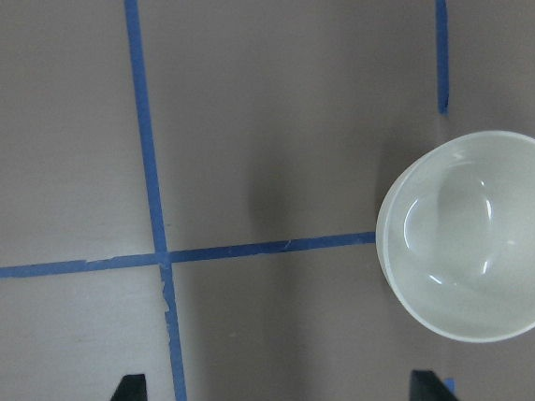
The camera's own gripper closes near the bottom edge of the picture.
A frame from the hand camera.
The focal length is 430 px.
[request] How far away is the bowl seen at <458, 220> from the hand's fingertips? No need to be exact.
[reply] ~28 cm.
